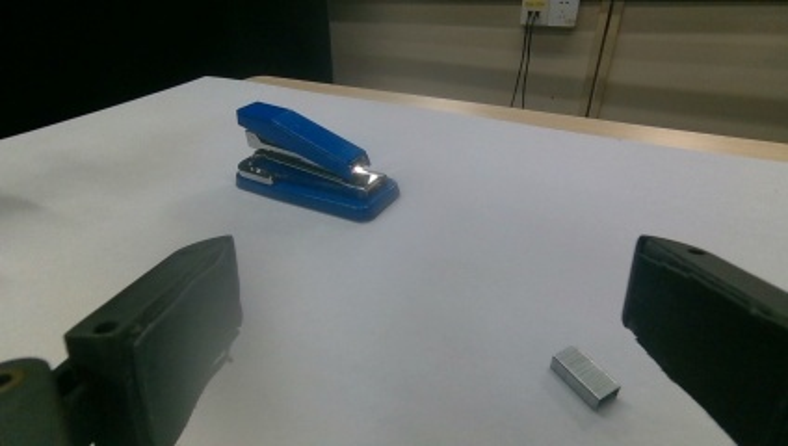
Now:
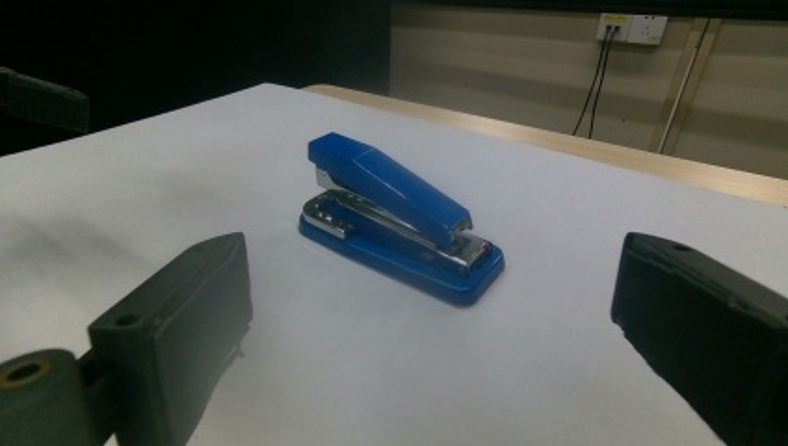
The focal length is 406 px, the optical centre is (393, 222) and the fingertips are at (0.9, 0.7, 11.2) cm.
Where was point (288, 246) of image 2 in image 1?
[226, 197]
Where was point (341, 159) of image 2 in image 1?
[264, 121]
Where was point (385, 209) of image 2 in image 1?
[301, 156]
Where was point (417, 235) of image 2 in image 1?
[328, 173]
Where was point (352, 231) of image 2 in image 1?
[278, 178]
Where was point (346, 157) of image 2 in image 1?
[268, 118]
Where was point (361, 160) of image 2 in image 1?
[280, 120]
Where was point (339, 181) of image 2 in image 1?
[264, 139]
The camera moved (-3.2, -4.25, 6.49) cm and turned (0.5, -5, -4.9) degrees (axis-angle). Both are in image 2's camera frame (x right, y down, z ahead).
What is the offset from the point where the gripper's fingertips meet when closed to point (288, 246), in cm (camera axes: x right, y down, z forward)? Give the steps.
Same point in image 1: (226, 197)
Lens distortion: small
Without the rotation = (226, 197) rotated by (-0.5, 5, 4.9) degrees = (269, 189)
Disparity in y = 189 - 246 = -57 px
Pixels from centre = 189 - 222 = -33 px
Depth = (focal length × move down - pixels from centre × move ahead) / disparity = (406 × (-4.25) - (-33) × 6.49) / (-57) = (-1725.5 - (-214.17)) / (-57) = -1511.33 / (-57) = 26.5 cm
Right of the camera = (x - centre x) × depth / focal length = (288 - 393) × 26.5 / 406 = -6.9 cm
Down from the camera = (y - centre y) × depth / focal length = (246 - 222) × 26.5 / 406 = 1.6 cm
Offset = (right, down, depth) - fingertips = (-6.9, 1.6, 26.5) - (0.9, 0.7, 11.2) = (-7.8, 0.9, 15.3) cm
If I closed now, would that point be between the fingertips? no
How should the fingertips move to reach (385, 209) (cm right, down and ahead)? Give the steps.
Same point in image 1: (301, 156)
Lens distortion: small
Without the rotation = (301, 156) rotated by (-0.5, 5, 4.9) degrees = (343, 155)
Disparity in y = 155 - 209 = -54 px
Pixels from centre = 155 - 222 = -67 px
Depth = (focal length × move down - pixels from centre × move ahead) / disparity = (406 × (-4.25) - (-67) × 6.49) / (-54) = (-1725.5 - (-434.83)) / (-54) = -1290.67 / (-54) = 23.9 cm
Right of the camera = (x - centre x) × depth / focal length = (385 - 393) × 23.9 / 406 = -0.5 cm
Down from the camera = (y - centre y) × depth / focal length = (209 - 222) × 23.9 / 406 = -0.8 cm
Offset = (right, down, depth) - fingertips = (-0.5, -0.8, 23.9) - (0.9, 0.7, 11.2) = (-1.4, -1.5, 12.7) cm
If I closed now, would that point be between the fingertips? no
